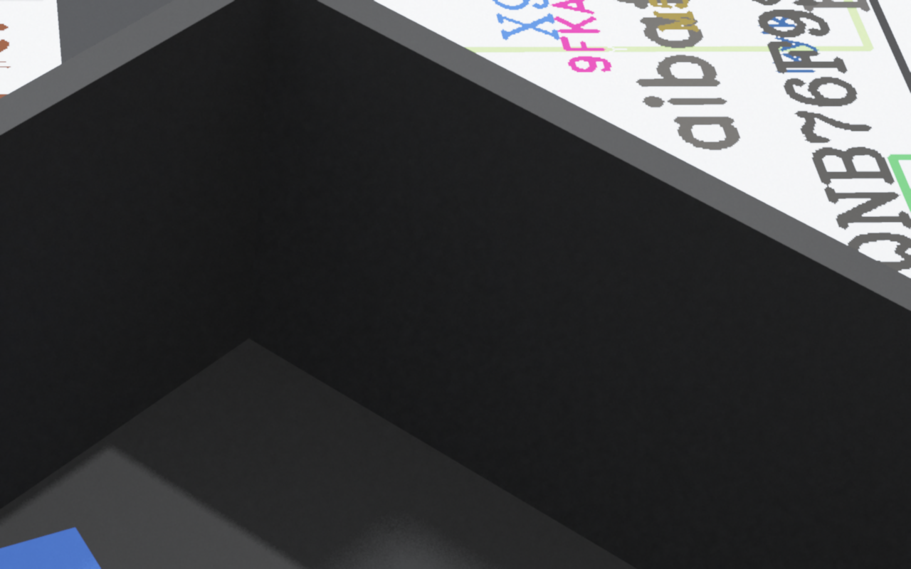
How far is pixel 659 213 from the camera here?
72.3 cm

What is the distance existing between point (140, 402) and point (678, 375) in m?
0.153

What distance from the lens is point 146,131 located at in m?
0.755

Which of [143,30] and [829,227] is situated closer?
[143,30]

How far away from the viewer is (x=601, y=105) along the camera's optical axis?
951 millimetres

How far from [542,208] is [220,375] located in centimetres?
12.5

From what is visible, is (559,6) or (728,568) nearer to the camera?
(728,568)

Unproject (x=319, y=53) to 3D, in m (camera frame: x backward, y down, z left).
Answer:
(-0.772, -0.058, 0.034)

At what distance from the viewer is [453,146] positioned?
2.482ft

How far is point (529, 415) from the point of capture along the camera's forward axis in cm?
78.4

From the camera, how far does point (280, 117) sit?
2.598 ft

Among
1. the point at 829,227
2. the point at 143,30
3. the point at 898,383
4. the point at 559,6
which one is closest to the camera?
the point at 898,383

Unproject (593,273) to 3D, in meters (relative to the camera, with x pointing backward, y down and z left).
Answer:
(-0.746, -0.003, -0.033)

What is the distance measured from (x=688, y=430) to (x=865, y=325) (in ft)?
0.224

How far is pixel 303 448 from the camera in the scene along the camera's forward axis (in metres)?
0.808

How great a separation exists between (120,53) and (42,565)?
12.3cm

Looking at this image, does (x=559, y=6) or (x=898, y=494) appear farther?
(x=559, y=6)

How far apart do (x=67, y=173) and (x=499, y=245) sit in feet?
0.355

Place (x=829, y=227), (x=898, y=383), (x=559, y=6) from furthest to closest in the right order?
1. (x=559, y=6)
2. (x=829, y=227)
3. (x=898, y=383)

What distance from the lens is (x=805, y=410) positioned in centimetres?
72.2

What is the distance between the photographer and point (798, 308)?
708 mm

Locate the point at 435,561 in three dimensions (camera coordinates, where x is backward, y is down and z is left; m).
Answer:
(-0.779, 0.070, 0.005)

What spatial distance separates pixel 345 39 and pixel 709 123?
0.702 feet
